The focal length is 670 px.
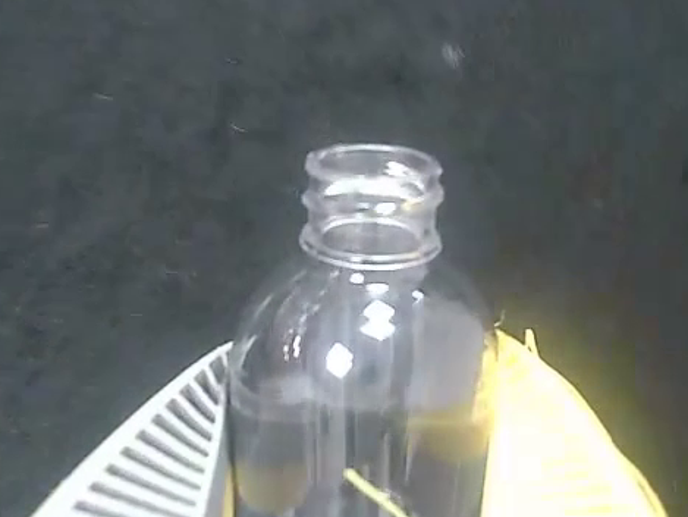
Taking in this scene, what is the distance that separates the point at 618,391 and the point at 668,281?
0.047m

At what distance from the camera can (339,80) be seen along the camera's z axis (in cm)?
24.6

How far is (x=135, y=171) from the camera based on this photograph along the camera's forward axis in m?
0.224

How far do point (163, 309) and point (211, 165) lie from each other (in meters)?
0.053

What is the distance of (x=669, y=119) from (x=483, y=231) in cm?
9.6

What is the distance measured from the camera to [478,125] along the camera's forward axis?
24.8 cm

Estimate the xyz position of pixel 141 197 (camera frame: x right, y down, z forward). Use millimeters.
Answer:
(-66, -20, 220)

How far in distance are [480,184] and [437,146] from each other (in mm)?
21

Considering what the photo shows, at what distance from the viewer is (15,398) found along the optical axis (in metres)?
0.196

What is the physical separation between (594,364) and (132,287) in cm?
15.5

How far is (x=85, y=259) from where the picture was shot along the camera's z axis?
211 mm

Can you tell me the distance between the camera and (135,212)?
21.8 centimetres

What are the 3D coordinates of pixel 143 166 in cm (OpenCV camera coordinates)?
(-6.7, -3.1, 22.5)

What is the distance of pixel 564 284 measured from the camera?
9.22 inches

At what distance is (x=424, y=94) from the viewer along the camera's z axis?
24.8cm

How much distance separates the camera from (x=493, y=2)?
0.268 metres

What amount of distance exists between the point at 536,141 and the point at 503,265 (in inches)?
2.05

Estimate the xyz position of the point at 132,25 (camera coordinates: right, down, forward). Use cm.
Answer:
(-7.7, -8.4, 24.5)
